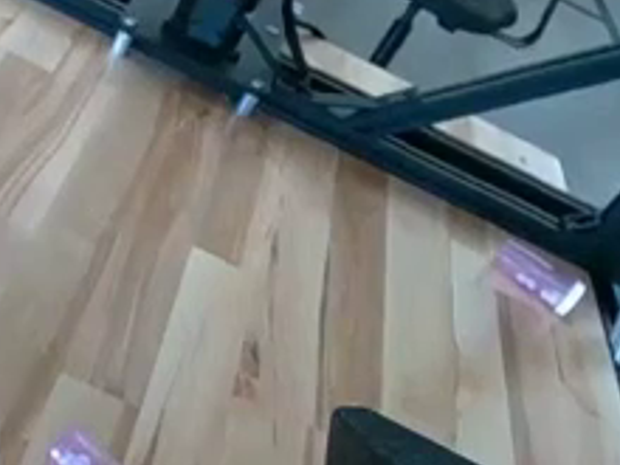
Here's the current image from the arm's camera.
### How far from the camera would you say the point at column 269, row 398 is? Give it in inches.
19.6in.

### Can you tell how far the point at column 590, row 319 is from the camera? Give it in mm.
746mm.

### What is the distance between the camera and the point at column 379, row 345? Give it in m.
0.585m.

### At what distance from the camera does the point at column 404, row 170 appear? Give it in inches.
30.0in.

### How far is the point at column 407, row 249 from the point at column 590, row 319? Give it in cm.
15.9cm.

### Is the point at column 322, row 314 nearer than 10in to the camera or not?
No.

